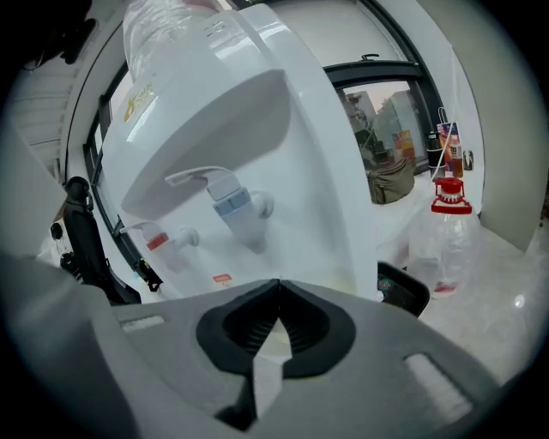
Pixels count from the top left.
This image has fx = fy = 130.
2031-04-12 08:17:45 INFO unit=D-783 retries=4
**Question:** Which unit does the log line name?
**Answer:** The log line names unit D-783.

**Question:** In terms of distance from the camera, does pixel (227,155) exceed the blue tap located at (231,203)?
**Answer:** Yes.

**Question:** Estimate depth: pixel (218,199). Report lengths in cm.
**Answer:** 7.5

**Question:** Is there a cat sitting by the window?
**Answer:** No, there isn't.

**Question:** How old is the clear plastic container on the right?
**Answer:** I can't tell its age from the photo.

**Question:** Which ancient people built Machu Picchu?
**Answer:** The Inca

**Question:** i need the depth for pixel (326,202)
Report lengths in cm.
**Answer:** 10.4

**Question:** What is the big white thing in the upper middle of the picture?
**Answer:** It is a water dispenser with taps on its front.

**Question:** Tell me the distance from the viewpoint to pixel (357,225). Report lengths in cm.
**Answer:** 9.4

